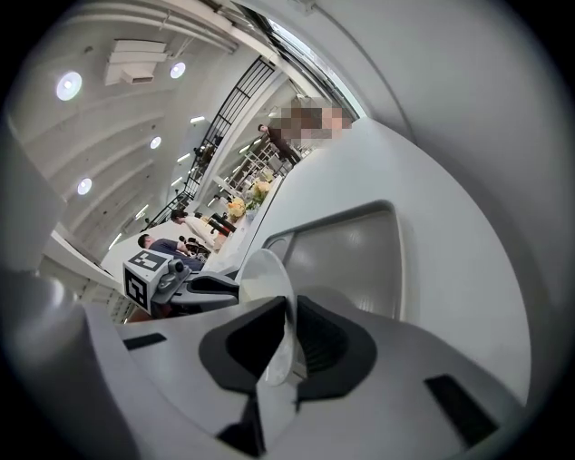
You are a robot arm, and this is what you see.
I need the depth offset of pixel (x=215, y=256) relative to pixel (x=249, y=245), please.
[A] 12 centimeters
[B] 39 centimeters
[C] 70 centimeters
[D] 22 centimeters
B
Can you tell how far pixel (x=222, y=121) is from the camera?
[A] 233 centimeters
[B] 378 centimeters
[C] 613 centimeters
B
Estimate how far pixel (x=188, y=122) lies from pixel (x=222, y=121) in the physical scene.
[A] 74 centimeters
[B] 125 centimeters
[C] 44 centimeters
B
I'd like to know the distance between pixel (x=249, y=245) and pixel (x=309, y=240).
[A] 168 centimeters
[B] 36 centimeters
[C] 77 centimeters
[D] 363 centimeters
B
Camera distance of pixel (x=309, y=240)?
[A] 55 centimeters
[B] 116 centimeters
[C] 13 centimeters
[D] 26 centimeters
D
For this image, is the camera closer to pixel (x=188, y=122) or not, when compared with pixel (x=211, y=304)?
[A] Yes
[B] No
B
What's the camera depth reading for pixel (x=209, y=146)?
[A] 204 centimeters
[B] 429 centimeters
B
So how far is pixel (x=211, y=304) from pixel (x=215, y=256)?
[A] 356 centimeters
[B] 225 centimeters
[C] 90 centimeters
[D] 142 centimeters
C
